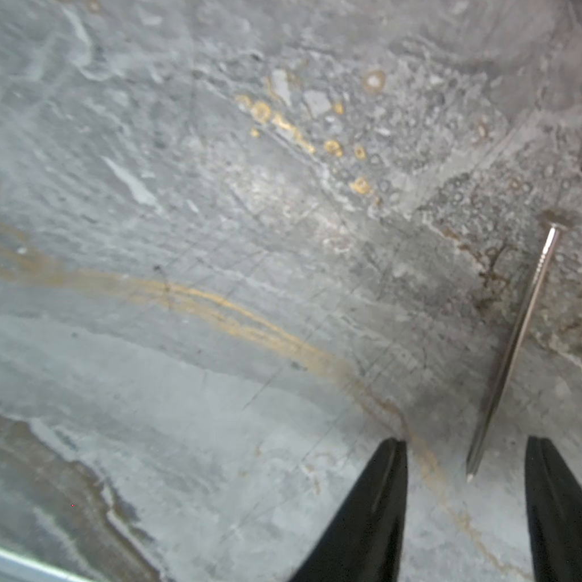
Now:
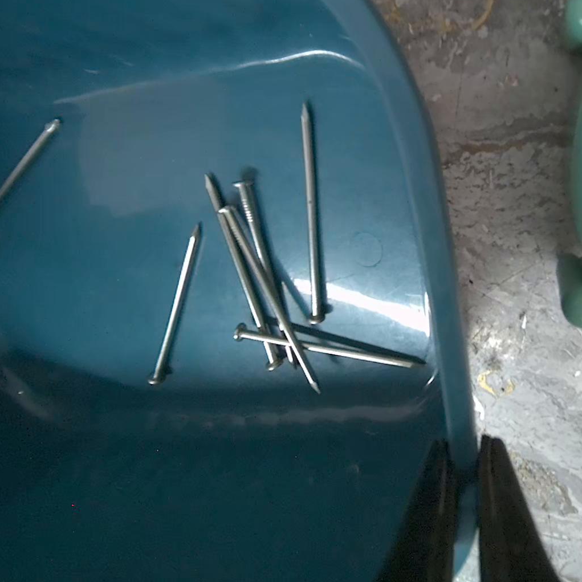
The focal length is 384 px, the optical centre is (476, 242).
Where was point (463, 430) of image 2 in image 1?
moved
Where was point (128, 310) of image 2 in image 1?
out of view
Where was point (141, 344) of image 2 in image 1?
out of view
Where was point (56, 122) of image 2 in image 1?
out of view
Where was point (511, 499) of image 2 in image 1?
on the gripper
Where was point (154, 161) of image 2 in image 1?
out of view
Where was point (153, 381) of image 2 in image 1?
out of view
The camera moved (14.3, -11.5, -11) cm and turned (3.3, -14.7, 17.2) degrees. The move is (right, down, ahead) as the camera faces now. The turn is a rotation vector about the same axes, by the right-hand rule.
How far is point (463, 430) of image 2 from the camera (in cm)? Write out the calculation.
Match in image 1: it moved, so can't triangulate
Estimated depth ≈ 7.8 cm
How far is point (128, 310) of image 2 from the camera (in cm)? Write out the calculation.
Match in image 1: out of view, so can't triangulate
Estimated depth ≈ 16.4 cm
